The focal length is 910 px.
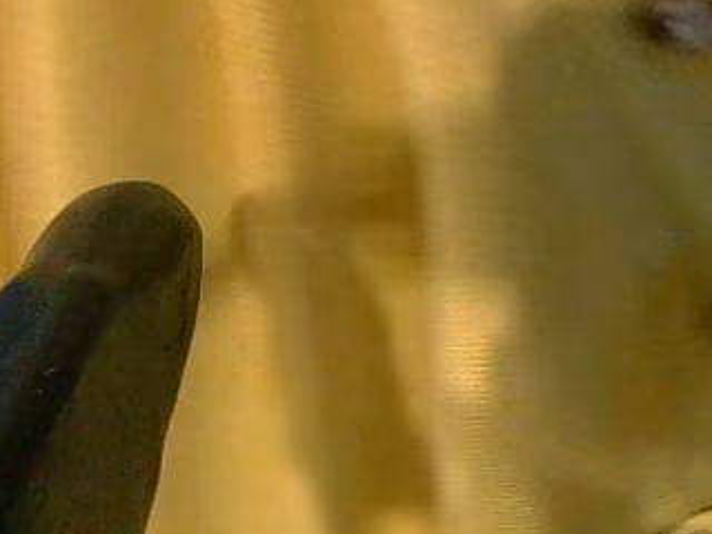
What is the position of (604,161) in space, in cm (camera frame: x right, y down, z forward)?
(2.9, -1.2, 10.1)

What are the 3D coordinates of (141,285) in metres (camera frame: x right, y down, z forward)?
(-0.019, 0.002, 0.081)

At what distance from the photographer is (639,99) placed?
3.91 inches

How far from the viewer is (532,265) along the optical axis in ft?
0.34

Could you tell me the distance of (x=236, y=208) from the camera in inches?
4.55

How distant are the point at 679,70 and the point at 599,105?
0.033 ft

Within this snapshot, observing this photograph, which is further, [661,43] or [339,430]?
[339,430]

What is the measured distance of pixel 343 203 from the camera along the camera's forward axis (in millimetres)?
116

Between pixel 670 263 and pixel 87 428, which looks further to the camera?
pixel 670 263

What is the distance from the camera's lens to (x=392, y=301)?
12.1cm

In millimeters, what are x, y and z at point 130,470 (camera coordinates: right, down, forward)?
(-19, 17, 79)

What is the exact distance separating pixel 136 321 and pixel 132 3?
0.04 m

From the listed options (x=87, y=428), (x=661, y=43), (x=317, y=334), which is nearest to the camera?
(x=87, y=428)

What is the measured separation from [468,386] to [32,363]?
2.23 inches

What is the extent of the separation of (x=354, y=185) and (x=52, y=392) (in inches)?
2.20

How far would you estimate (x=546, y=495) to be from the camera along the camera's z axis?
0.378ft

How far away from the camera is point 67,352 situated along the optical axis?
7.0 centimetres

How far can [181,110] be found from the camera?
11.0 cm

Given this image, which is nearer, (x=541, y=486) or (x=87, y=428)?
(x=87, y=428)

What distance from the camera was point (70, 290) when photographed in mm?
76

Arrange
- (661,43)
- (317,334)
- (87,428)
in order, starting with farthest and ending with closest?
1. (317,334)
2. (661,43)
3. (87,428)

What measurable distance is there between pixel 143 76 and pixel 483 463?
0.06 m
